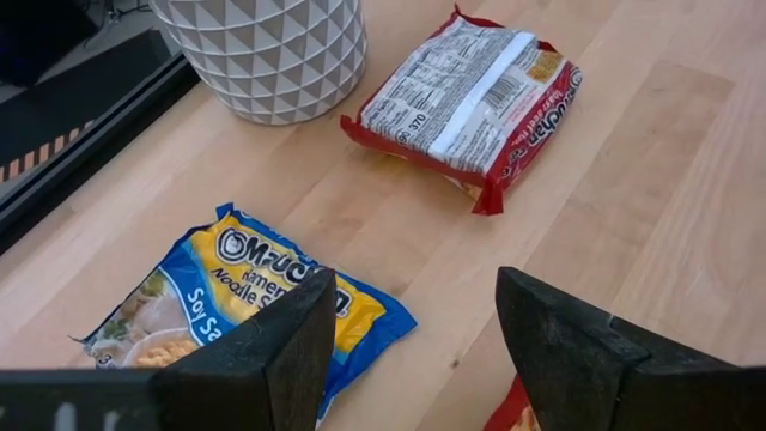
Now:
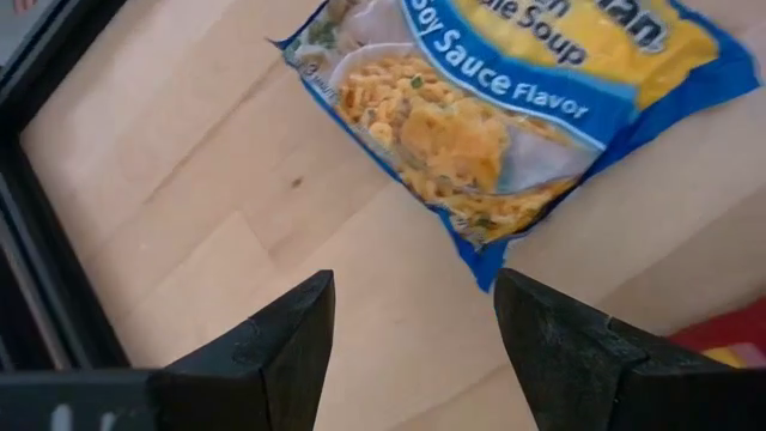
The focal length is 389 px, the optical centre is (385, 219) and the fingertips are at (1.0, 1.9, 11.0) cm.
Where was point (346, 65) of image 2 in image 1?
[136, 350]
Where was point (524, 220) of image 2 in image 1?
out of view
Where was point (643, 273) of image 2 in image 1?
out of view
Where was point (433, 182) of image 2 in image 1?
out of view
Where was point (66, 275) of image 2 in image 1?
out of view
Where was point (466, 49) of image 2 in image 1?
[221, 331]
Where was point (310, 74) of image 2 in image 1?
[105, 362]
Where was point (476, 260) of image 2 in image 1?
out of view
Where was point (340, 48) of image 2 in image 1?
[131, 338]
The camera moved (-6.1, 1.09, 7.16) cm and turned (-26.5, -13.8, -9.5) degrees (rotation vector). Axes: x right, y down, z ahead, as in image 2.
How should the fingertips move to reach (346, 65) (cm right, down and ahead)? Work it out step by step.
Same point in image 1: (136, 350)
Lens distortion: small
With the camera's turn undone = (136, 350) rotated by (26.5, 13.8, 9.5) degrees = (255, 131)
Parallax in x = 255 - 346 = -91 px
Pixels from centre = 255 - 385 = -130 px
Depth = (focal length · move right - pixels from centre · move ahead) / parallax = (389 · (-6.1) - (-130) · 7.16) / (-91) = (-2372.9 - (-930.8)) / (-91) = -1442.1 / (-91) = 15.8 cm
Right of the camera = (x - centre x) · depth / focal length = (346 - 385) · 15.8 / 389 = -1.6 cm
Down from the camera = (y - centre y) · depth / focal length = (65 - 219) · 15.8 / 389 = -6.3 cm
Offset = (right, down, depth) - fingertips = (-1.6, -6.3, 15.8) - (1.0, 1.9, 11.0) = (-2.6, -8.2, 4.8) cm
Would closing now pinch that exact spot? no
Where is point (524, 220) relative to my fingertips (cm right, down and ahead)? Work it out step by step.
Same point in image 1: out of view, so can't triangulate
Depth ≈ 13.1 cm
Right of the camera = (x - centre x) · depth / focal length = (524 - 385) · 13.1 / 389 = 4.7 cm
Down from the camera = (y - centre y) · depth / focal length = (220 - 219) · 13.1 / 389 = 0.0 cm
Offset = (right, down, depth) - fingertips = (4.7, 0.0, 13.1) - (1.0, 1.9, 11.0) = (3.7, -1.9, 2.1) cm
Would closing now pinch that exact spot? no
